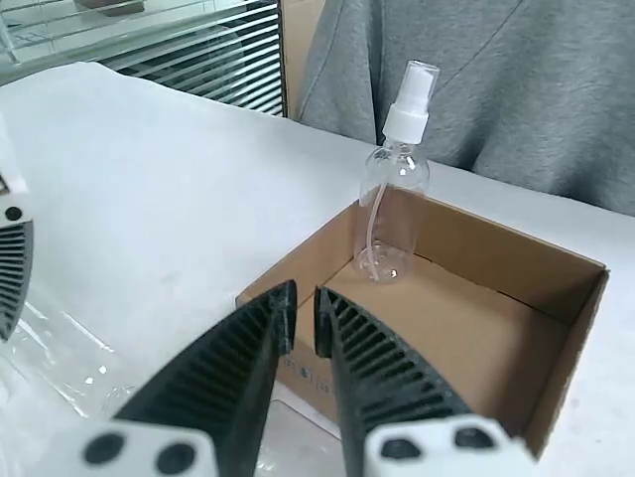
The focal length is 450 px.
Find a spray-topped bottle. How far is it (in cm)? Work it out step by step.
Position in the image: (395, 181)
Endpoints: (376, 280), (418, 61)
Size in pixels = √((418 - 376)² + (280 - 61)²) = 223 px
True size ≈ 15.6 cm
Depth = focal length · true size / size in pixels = 450 · 15.6 / 223 = 31.5 cm
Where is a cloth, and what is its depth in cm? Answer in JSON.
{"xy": [532, 106], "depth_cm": 43.4}
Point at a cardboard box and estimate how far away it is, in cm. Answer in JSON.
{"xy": [494, 303], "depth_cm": 33.1}
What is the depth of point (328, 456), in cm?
23.9
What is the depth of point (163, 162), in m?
0.473
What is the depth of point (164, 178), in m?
0.447
